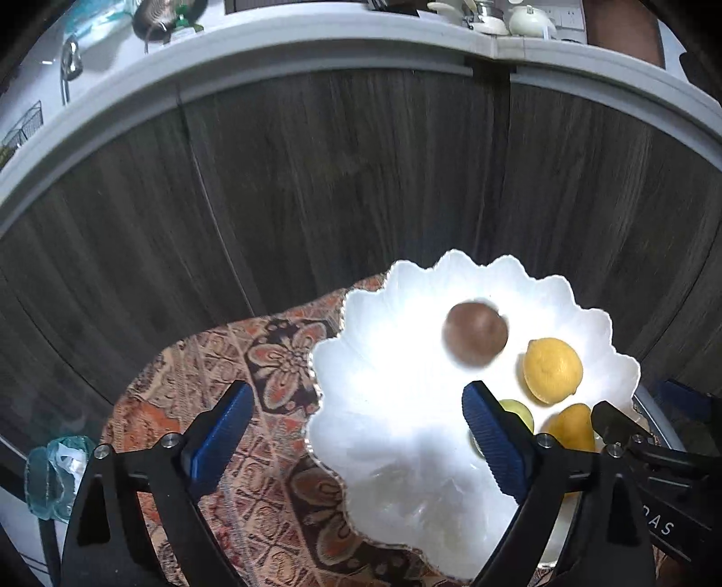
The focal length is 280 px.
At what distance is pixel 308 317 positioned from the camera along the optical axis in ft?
1.023

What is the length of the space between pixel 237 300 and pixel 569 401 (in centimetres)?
43.3

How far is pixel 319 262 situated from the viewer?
0.403m

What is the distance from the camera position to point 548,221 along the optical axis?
1.081 feet

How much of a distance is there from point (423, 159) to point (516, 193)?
0.164 m

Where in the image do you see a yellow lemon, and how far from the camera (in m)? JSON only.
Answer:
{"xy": [553, 370], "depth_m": 0.181}

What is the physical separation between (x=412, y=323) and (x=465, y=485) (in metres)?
0.154

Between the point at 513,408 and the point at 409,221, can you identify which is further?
the point at 409,221

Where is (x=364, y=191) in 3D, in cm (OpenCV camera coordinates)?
(0.9, -15.8, 35.6)

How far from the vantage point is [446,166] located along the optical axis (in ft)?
1.237

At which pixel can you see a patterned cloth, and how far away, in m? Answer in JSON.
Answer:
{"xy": [225, 361], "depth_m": 0.275}

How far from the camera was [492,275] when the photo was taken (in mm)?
263

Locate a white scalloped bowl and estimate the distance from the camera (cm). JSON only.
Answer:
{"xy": [384, 406], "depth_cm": 21.6}

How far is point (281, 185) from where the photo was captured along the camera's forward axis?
307 mm

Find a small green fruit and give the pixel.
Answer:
(518, 408)

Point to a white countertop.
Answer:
(313,25)

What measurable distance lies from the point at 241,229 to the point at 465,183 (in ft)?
1.176

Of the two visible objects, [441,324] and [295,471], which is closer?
[295,471]

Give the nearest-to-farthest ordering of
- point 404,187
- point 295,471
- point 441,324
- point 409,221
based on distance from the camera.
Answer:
1. point 295,471
2. point 441,324
3. point 404,187
4. point 409,221

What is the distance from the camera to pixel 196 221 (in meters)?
0.287

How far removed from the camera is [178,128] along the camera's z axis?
20.7 cm

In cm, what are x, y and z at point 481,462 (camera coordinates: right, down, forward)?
(9.7, 12.2, 17.8)

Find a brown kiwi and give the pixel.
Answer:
(474, 333)
